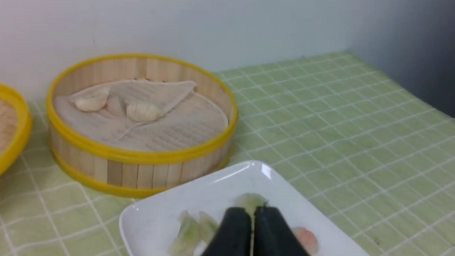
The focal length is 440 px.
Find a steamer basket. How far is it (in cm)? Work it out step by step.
Pixel: (125, 173)
Edges: (49, 126), (235, 126)
Apparent span = 235 − 49 = 186 px
Real span ≈ 23.4 cm
Distance from the camera = focal length × real span / apparent span = 440 × 23.4 / 186 = 55.4 cm
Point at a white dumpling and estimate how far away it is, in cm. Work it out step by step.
Pixel: (145, 112)
Edges: (126, 111), (162, 111)
Apparent span = 162 − 126 = 36 px
Real span ≈ 5.1 cm
Distance from the camera = focal length × real span / apparent span = 440 × 5.1 / 36 = 62.3 cm
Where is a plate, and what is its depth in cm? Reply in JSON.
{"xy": [208, 194], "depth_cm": 57.8}
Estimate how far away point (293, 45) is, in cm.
94.7
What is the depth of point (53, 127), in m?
0.55
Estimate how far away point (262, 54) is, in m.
0.91
